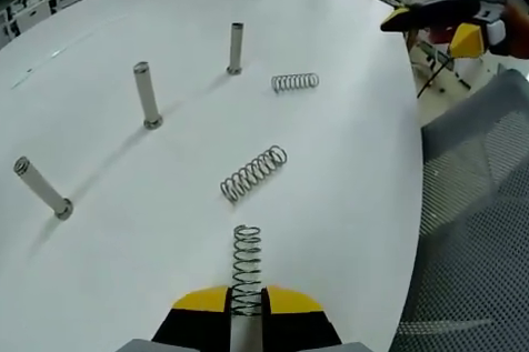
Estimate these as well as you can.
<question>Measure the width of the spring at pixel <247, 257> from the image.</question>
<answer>1.6 centimeters</answer>
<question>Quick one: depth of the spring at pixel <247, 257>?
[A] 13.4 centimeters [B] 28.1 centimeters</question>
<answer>A</answer>
